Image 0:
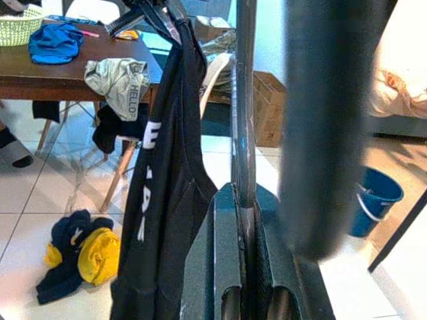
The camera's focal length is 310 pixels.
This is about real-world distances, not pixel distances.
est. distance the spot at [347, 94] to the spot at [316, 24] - 18 millimetres
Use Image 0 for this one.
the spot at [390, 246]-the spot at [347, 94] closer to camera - the spot at [347, 94]
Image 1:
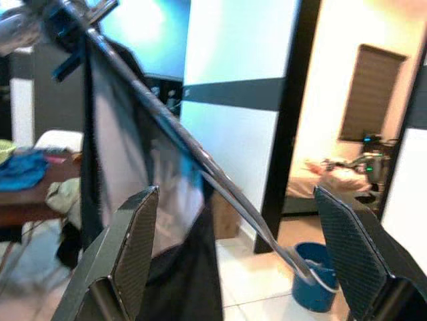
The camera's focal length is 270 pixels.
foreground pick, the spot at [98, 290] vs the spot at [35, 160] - the spot at [98, 290]
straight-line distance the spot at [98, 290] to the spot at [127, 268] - 9 millimetres
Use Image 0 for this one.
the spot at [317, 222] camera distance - 78 millimetres
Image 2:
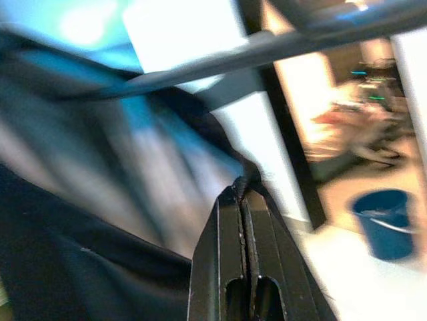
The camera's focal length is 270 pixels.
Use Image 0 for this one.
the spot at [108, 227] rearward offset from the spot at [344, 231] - 1162 millimetres
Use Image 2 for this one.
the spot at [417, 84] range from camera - 900 millimetres
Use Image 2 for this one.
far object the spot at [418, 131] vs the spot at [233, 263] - the spot at [418, 131]
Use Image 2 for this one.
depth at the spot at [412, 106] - 943 millimetres
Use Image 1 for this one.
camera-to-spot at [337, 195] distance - 97 millimetres
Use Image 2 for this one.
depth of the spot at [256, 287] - 64 millimetres
